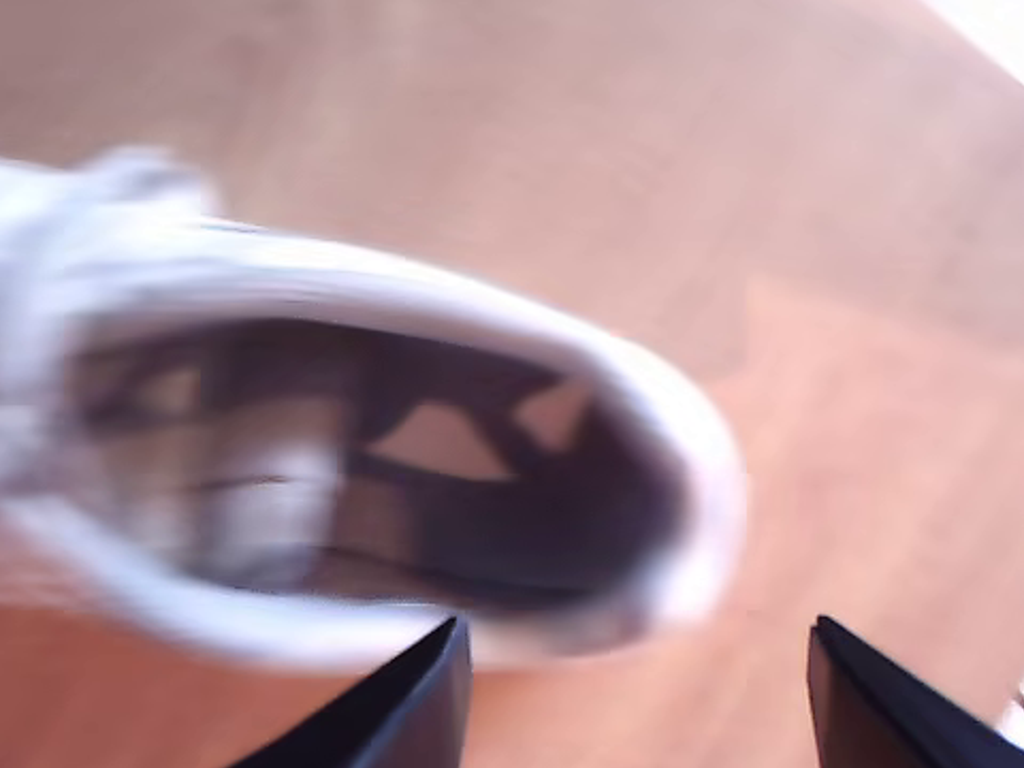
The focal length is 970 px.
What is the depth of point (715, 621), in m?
0.276
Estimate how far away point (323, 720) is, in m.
0.100
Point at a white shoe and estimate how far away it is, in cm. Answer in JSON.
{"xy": [295, 449], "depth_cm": 20.2}
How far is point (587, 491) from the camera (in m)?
0.264
